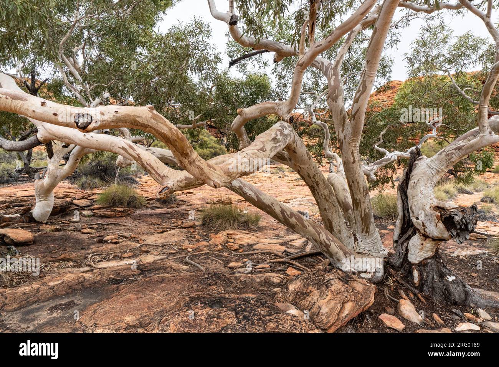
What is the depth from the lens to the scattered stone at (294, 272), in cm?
403.5
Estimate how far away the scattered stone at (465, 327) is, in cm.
297.5
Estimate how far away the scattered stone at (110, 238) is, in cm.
561.9
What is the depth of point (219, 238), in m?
5.684
